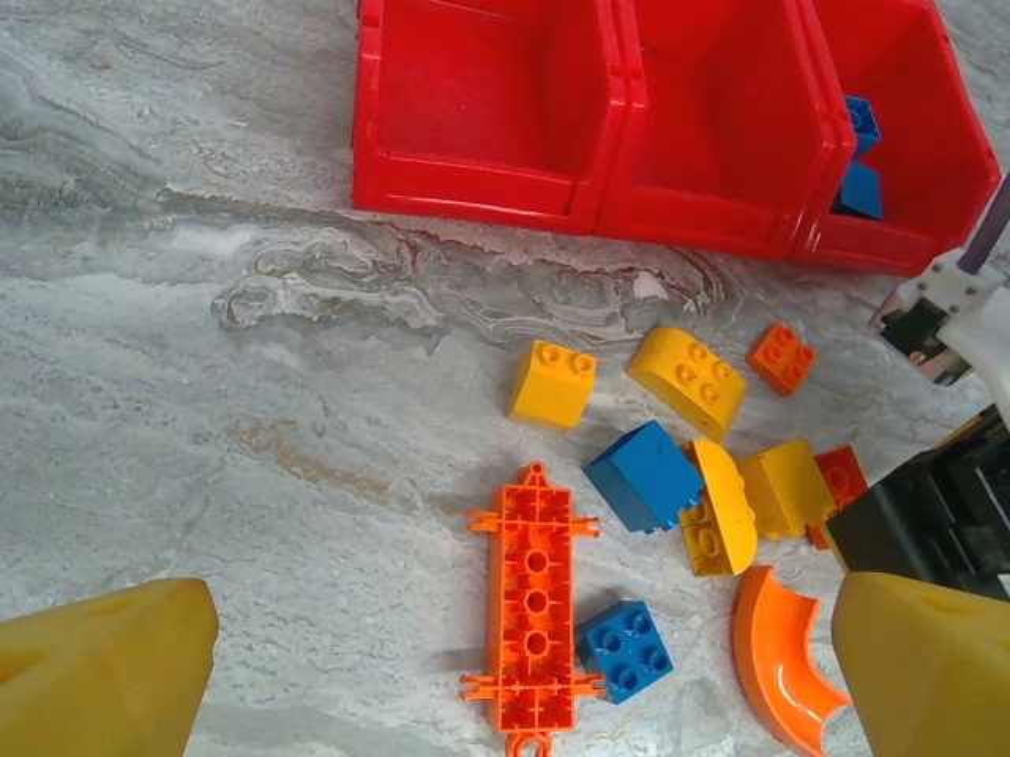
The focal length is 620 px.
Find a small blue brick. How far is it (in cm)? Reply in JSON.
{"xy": [643, 477], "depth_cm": 27.8}
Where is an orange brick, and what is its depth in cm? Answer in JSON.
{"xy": [780, 358], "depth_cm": 34.8}
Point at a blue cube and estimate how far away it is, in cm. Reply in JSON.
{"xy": [864, 109], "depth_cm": 39.6}
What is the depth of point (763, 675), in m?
0.281
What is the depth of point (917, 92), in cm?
39.8
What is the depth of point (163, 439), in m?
0.253
